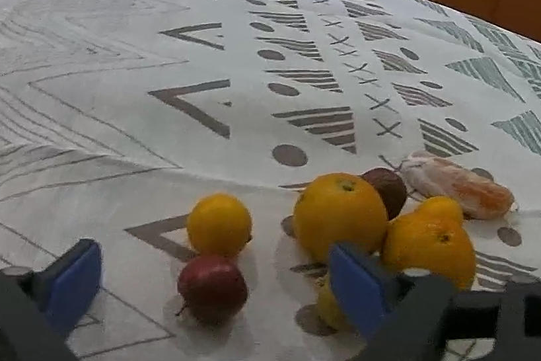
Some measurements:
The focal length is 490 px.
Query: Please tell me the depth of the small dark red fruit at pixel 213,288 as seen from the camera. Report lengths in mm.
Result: Roughly 156 mm from the viewpoint.
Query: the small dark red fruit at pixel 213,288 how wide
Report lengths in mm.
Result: Best guess: 21 mm.
